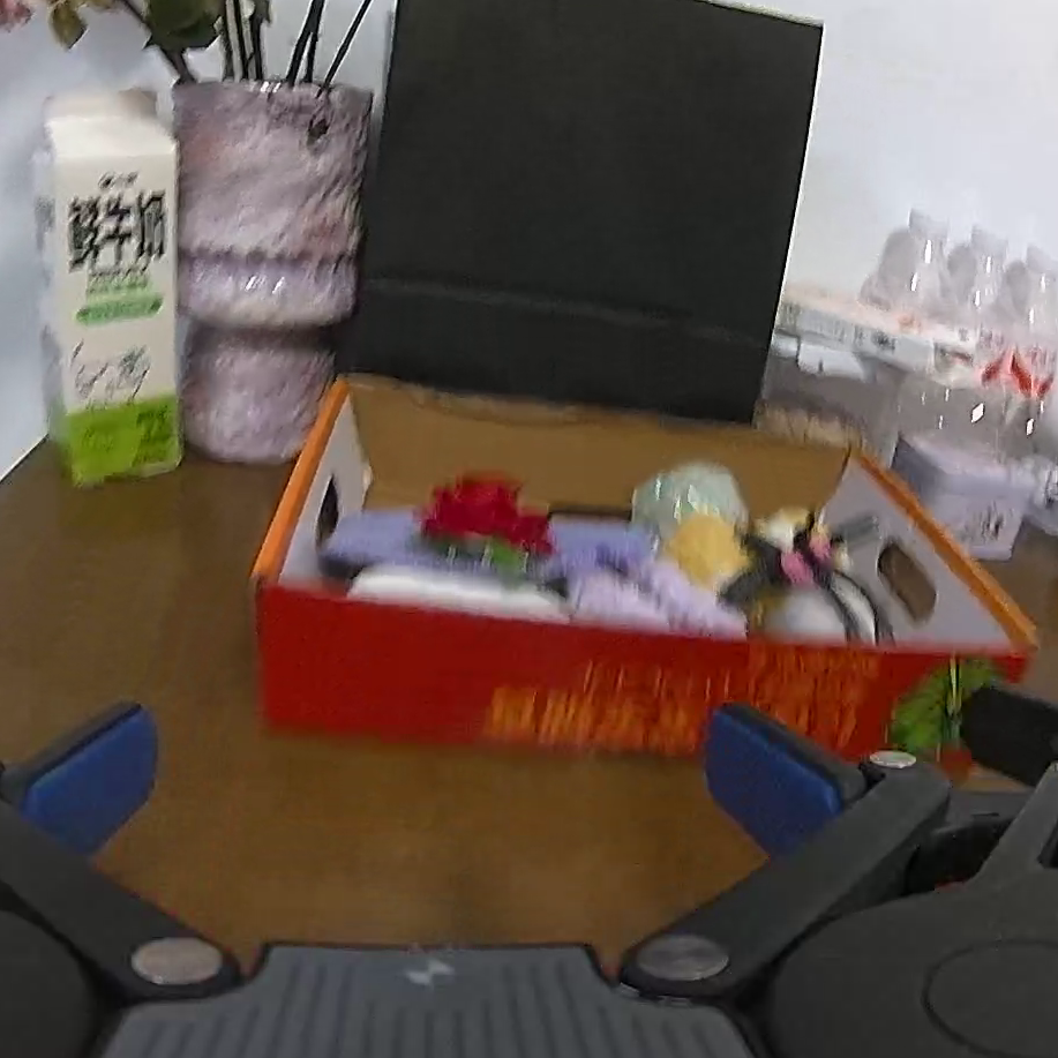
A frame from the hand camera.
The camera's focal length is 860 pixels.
Operator: Panning which way, left or right, would carry the vase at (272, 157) out of view before it ever reaches the centre?
Robot: Right.
Operator: The vase sits toward which compass direction, east or west, if this photo was taken with the camera level and looking north?
Robot: West.
